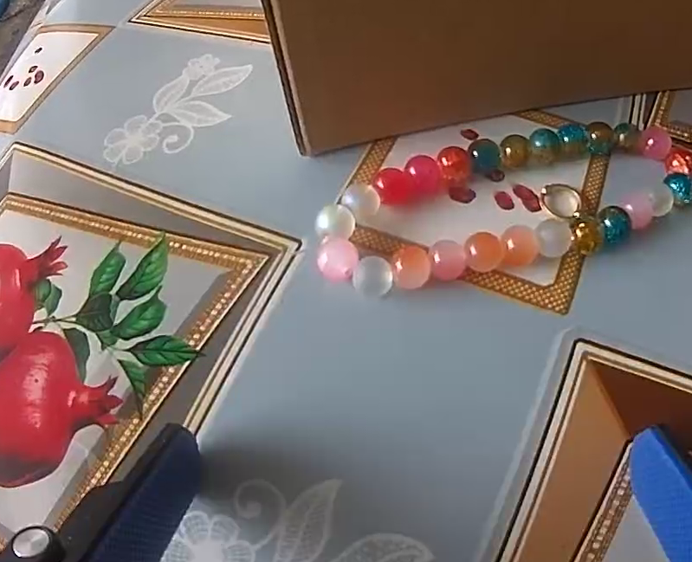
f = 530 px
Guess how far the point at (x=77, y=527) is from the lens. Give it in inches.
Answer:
2.9 in from the camera.
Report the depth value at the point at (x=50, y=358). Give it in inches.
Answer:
Approximately 5.2 in.
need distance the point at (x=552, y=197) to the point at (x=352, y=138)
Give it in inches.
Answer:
Best guess: 2.3 in.
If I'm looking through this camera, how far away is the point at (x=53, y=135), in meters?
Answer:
The camera is 0.175 m from the point at (x=53, y=135).
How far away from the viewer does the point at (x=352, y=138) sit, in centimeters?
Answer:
Approximately 14.9 cm.
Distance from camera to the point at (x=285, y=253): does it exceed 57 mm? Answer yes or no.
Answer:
Yes.
